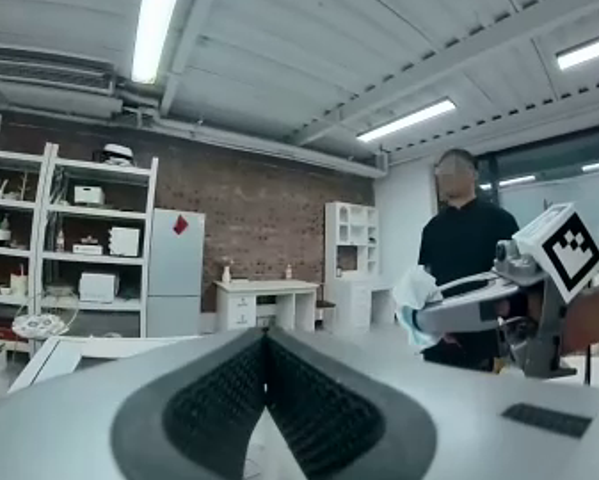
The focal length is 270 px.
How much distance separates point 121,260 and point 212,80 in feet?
6.659

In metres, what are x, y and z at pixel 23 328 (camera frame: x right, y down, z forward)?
(-1.980, 0.747, 1.366)

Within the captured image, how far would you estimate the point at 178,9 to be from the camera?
1398 mm

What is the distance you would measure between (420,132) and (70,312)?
16.563ft

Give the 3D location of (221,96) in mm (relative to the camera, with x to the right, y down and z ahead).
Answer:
(-875, -1641, 2707)

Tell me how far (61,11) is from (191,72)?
130.8cm

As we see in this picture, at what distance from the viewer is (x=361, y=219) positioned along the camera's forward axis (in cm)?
438.2

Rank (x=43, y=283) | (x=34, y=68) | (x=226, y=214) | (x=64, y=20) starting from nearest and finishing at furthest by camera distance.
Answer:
(x=64, y=20), (x=34, y=68), (x=43, y=283), (x=226, y=214)

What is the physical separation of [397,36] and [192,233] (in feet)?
8.523

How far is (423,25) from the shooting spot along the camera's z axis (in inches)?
64.88

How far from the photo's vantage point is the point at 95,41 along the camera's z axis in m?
1.526

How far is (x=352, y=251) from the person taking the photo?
458.1cm

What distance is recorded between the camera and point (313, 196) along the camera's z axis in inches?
164.85

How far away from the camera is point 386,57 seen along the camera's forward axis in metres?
2.083

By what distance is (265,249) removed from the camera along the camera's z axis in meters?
3.691

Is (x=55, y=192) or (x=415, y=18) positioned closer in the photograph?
(x=415, y=18)

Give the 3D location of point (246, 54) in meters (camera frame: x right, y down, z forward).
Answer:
(-0.439, -1.647, 2.000)

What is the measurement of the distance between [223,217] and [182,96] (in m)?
1.587

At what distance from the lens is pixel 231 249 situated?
3.406m

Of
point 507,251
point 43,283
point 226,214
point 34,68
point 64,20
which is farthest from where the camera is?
point 226,214

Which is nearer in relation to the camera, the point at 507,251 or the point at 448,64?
the point at 507,251

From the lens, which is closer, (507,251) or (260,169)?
(507,251)

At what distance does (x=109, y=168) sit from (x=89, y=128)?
3.281ft
